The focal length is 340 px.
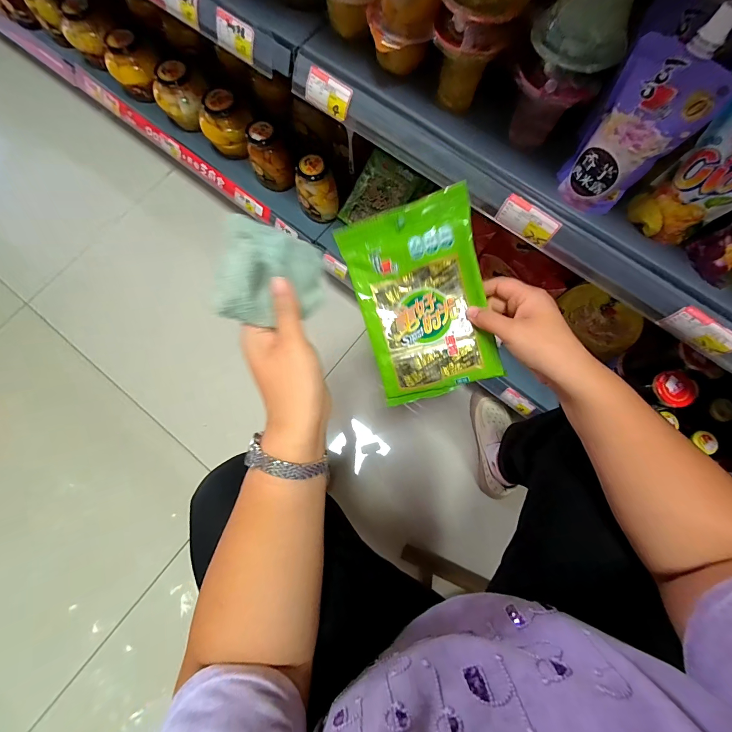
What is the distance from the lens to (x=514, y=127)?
40.2 cm

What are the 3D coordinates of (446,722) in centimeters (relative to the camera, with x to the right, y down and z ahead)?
(5.2, 23.1, 21.8)

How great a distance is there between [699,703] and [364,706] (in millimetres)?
205

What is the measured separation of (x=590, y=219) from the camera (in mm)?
393

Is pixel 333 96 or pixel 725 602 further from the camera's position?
pixel 333 96

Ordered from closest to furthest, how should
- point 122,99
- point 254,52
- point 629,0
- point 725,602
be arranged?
point 725,602, point 629,0, point 254,52, point 122,99

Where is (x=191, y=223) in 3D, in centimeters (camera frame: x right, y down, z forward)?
(-53.1, -43.5, 102.5)

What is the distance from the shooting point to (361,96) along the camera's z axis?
0.443 m

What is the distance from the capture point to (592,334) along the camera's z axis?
662 millimetres

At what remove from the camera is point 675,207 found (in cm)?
34.3

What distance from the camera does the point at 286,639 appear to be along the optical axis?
279 mm

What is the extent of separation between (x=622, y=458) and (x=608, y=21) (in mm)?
379

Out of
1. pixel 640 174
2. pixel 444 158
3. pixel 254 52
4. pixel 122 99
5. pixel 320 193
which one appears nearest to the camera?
pixel 640 174

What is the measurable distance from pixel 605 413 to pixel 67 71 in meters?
1.498

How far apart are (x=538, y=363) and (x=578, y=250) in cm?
19.0

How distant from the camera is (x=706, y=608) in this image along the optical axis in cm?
25.9

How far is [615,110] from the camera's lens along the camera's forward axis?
31.4 cm

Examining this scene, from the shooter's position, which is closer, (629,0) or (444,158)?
(629,0)

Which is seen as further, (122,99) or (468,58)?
(122,99)

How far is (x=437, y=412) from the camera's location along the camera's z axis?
2.952 feet

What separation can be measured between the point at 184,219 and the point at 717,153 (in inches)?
45.45

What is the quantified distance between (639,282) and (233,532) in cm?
50.2

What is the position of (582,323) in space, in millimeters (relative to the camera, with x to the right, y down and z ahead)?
(429, -85, 667)
